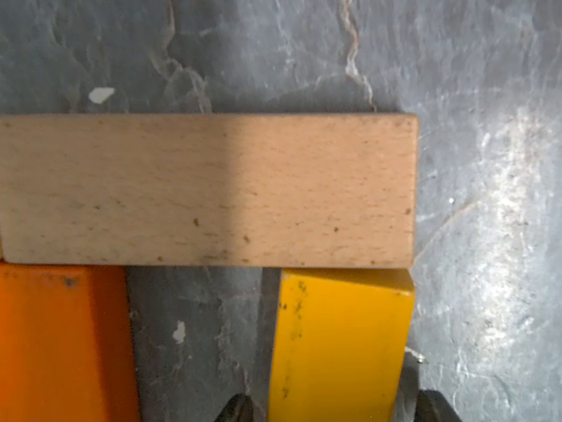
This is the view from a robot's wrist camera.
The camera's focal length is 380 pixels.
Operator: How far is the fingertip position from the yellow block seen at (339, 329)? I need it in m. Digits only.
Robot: 0.030
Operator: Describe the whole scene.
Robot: A long, plain wooden block lies across the view on a worn grey surface with cracks and scuffs. Below it are an orange block on the left and a yellow block to the right, both cut off by the bottom of the photo. Dark gripper tips show at the bottom edge, on either side of the yellow block.
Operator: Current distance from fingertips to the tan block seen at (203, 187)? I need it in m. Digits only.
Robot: 0.063
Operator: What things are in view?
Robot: A tan wooden block, an orange block, a yellow block, the tips of a dark gripper and a scuffed grey surface.
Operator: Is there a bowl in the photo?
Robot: No, there is no bowl in the photo.
